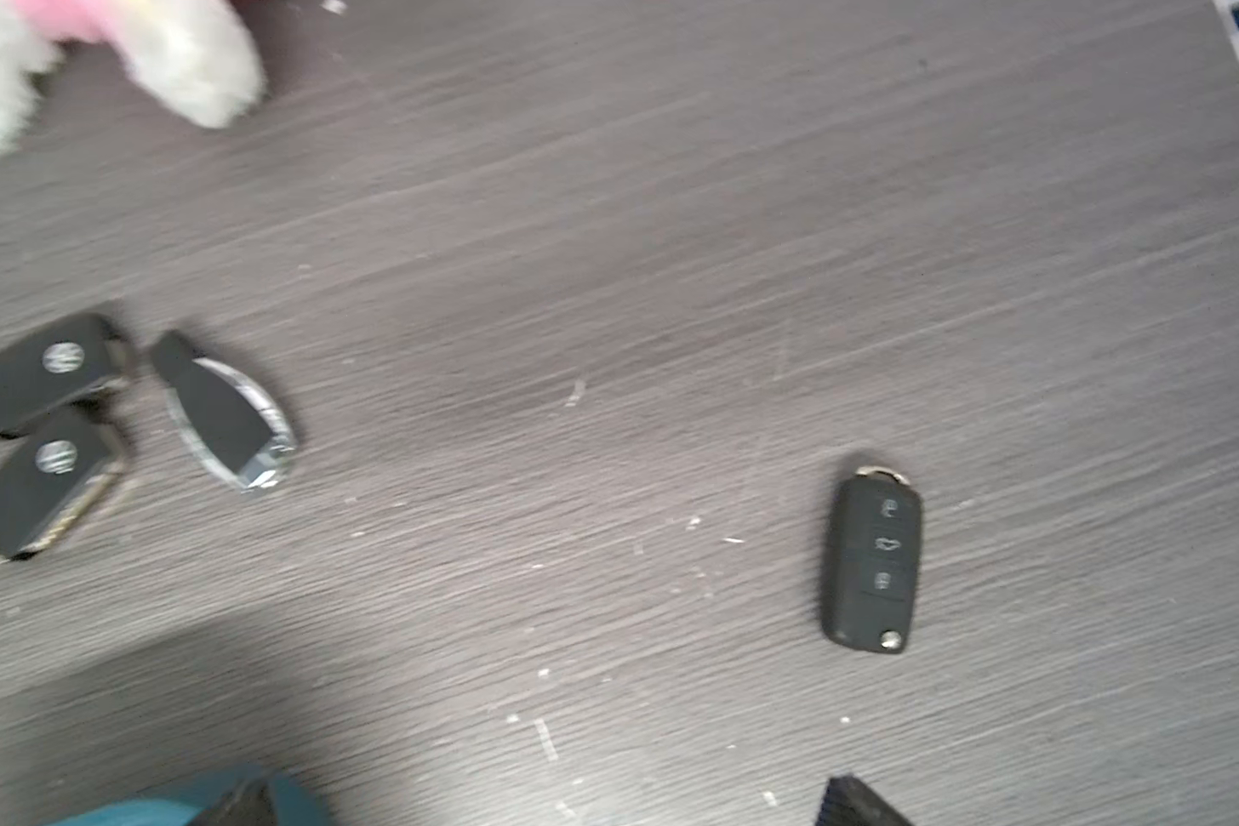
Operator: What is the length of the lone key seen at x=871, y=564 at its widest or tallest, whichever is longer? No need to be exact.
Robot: 70mm
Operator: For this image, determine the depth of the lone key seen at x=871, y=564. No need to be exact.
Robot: 225mm
